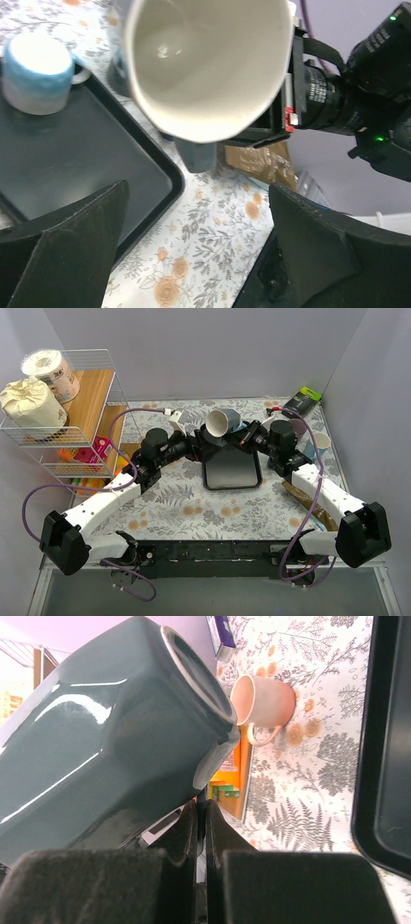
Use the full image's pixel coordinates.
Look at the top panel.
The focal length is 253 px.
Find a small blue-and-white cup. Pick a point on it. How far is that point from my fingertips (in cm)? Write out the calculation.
Where the fingertips would meet: pixel (198, 186), depth ~ 14.9 cm
Small blue-and-white cup: pixel (34, 74), depth ~ 32.4 cm
Ahead = object depth - fingertip depth = 32.4 - 14.9 = 17.5 cm
Right of the fingertips ~ -21.4 cm
Down from the fingertips ~ -12.5 cm
Total distance = sqrt(ahead**2 + right**2 + down**2) = sqrt(17.5**2 + (-21.4)**2 + (-12.5)**2) = 30.3 cm
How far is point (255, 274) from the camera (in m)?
0.49
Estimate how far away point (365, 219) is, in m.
0.43
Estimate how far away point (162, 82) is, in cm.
15.0
